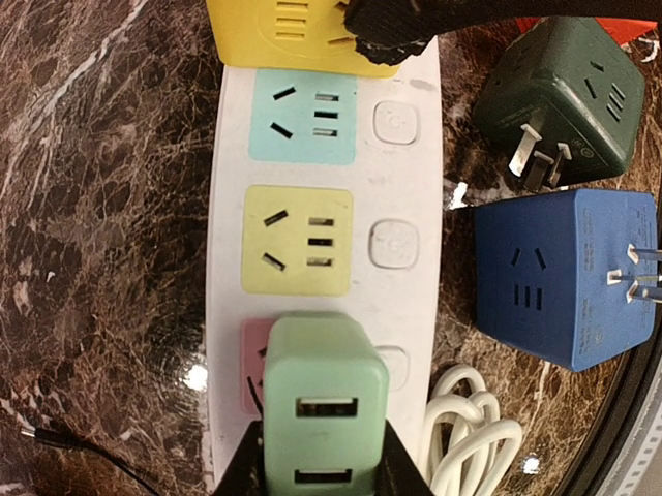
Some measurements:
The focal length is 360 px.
### Looking across the image horizontally, which side of the gripper fingers is the long white plastic power strip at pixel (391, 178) on?
Right

### For the mint green plug at pixel (325, 371) to reach the location of the long white plastic power strip at pixel (391, 178), what distances along the camera's left/right, up/down and forward/back are needed?
2.1 centimeters right, 4.6 centimeters up, 4.6 centimeters forward

